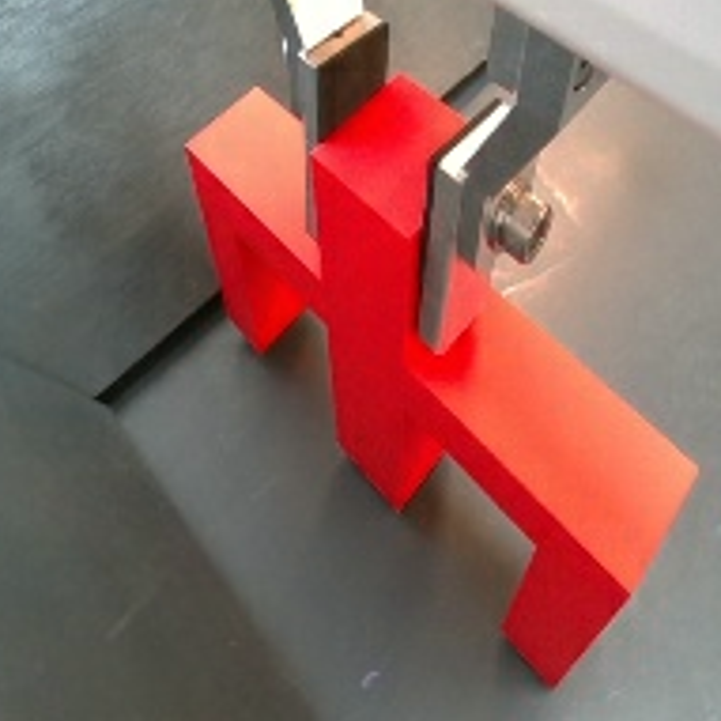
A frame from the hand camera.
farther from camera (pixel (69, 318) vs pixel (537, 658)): pixel (69, 318)
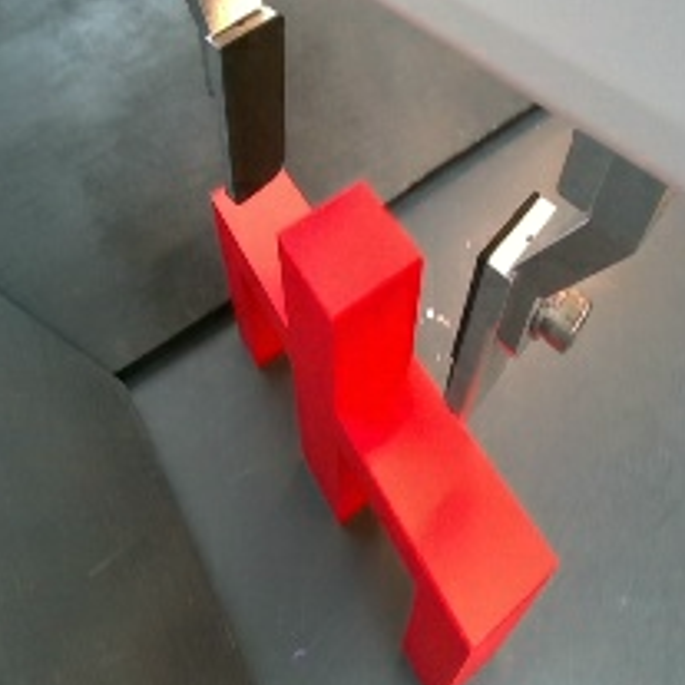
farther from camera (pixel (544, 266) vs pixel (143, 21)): pixel (143, 21)
